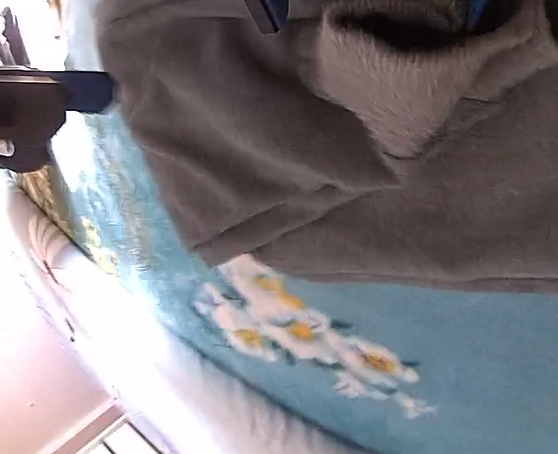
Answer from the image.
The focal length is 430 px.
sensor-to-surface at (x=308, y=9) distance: 15.3 centimeters.
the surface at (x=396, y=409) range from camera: 30.9 centimeters.
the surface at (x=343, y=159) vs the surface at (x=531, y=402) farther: The surface at (x=531, y=402).
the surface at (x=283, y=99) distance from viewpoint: 17.1 centimeters.
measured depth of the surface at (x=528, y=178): 13.9 centimeters.
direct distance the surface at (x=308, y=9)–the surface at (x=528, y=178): 11.0 centimeters.
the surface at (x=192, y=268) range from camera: 38.8 centimeters.
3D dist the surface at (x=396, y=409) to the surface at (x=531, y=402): 11.1 centimeters.
